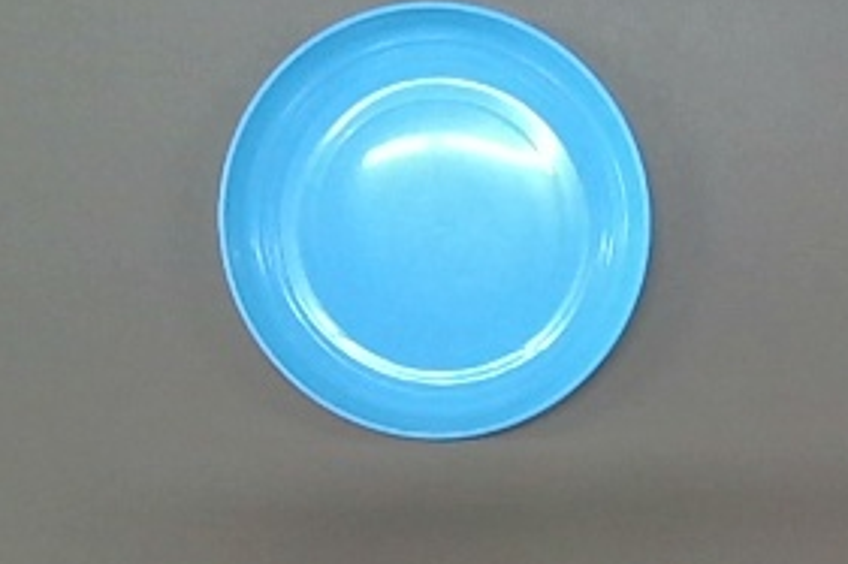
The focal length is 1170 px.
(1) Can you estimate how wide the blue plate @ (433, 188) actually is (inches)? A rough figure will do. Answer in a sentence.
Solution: The blue plate @ (433, 188) is approximately 8 inches in width.
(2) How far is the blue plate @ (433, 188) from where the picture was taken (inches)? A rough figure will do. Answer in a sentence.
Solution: The depth of the blue plate @ (433, 188) is 22 inches.
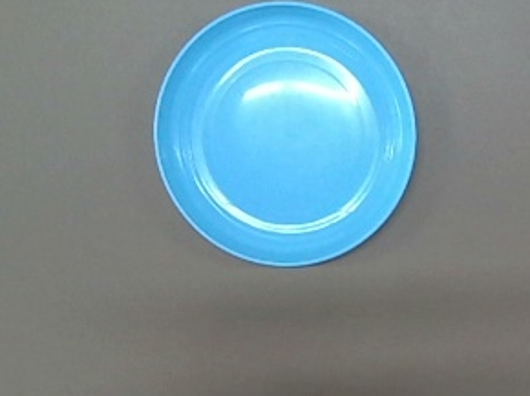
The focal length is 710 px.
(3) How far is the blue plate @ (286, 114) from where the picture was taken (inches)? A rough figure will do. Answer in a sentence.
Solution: The depth of the blue plate @ (286, 114) is 22 inches.
